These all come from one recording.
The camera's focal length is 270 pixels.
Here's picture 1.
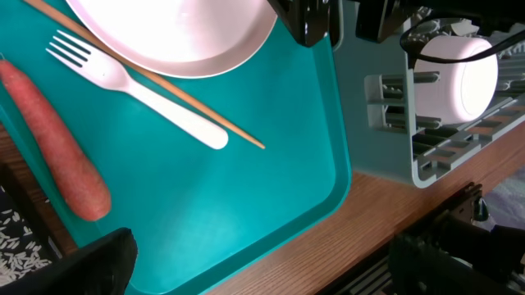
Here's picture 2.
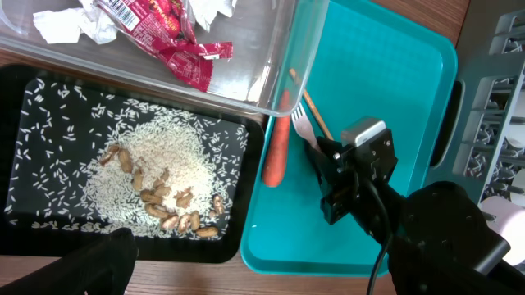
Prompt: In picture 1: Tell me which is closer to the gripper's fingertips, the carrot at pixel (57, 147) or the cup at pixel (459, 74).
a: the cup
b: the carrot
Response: b

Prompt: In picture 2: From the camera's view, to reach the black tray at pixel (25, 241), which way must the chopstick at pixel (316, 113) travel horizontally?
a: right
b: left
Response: b

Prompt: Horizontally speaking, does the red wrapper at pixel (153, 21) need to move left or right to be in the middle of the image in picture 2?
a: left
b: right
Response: b

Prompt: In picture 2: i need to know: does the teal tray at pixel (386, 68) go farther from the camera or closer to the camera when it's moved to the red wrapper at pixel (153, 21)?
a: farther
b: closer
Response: b

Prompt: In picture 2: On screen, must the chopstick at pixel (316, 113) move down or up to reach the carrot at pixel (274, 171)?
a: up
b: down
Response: b

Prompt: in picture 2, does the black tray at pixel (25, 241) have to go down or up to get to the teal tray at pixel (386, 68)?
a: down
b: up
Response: b

